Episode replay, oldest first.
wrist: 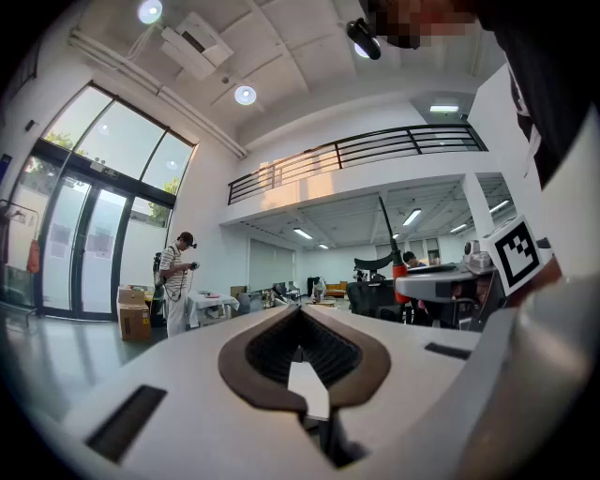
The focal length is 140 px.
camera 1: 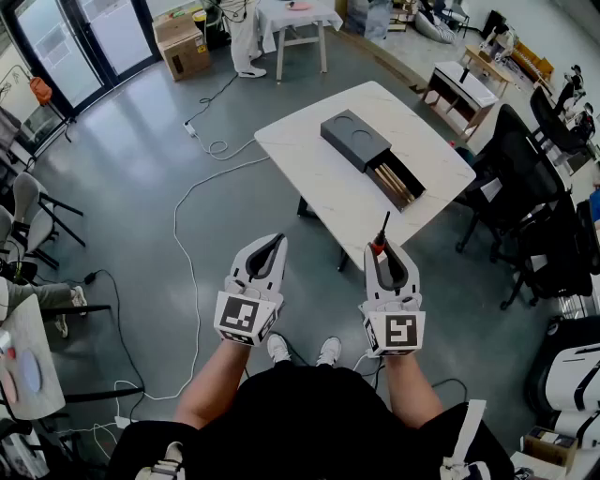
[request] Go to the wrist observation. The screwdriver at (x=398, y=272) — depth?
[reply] 0.17 meters.
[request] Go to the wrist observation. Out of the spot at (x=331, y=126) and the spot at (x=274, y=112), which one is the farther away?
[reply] The spot at (x=274, y=112).
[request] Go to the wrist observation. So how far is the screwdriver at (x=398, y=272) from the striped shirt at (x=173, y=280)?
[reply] 2.27 meters.
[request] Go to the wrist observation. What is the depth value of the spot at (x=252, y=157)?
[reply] 3.88 meters.
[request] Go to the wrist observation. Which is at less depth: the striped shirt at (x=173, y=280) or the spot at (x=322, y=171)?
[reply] The striped shirt at (x=173, y=280).
